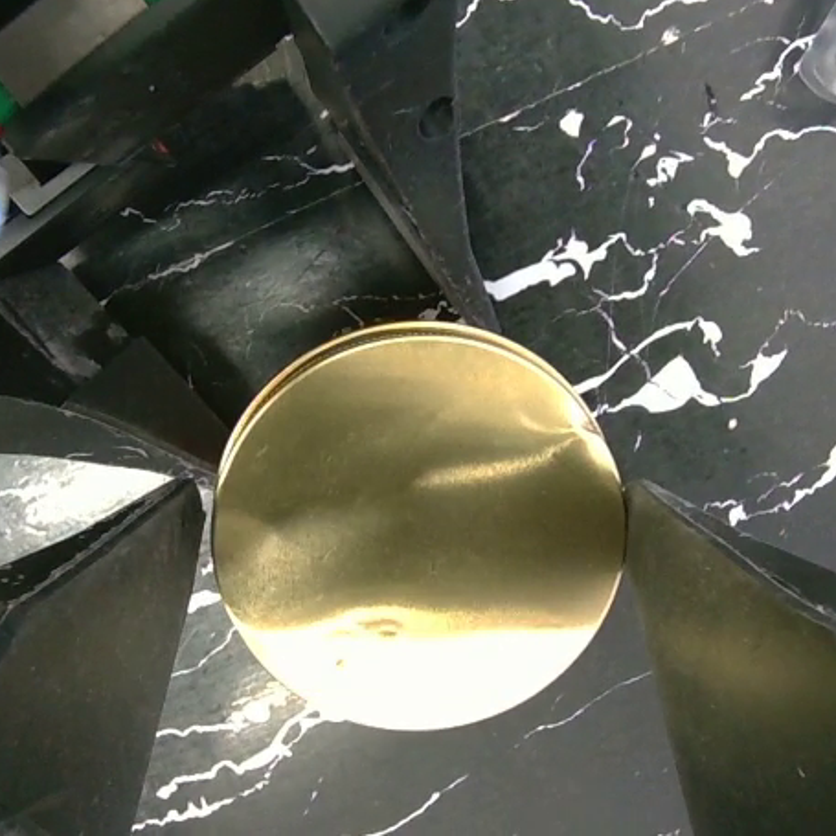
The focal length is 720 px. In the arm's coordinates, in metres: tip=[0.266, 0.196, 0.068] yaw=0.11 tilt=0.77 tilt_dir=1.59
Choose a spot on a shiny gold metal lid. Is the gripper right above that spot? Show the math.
Shiny gold metal lid: at (419, 522)
Spot straight below the gripper: (408, 496)
Gap right in the picture ≈ 0.002 m
Gap up in the picture ≈ -0.002 m
Picture right, in the arm's axes = (cos(yaw), sin(yaw)) = (cos(0.11), sin(0.11)) = (0.994, 0.110)
Picture up, in the arm's axes = (-sin(yaw), cos(yaw)) = (-0.110, 0.994)
Move = gap right · picture right + gap up · picture up = 0.002 · (0.994, 0.110) + (-0.002) · (-0.110, 0.994) = (0.002, -0.002) m
Target = tip + move = (0.266, 0.196) + (0.002, -0.002) = (0.268, 0.194) m
Length of the move = √(0.002² + (-0.002)²) = 0.003 m
Lined up (within 0.02 m)? 0.003 < 0.02, so yes
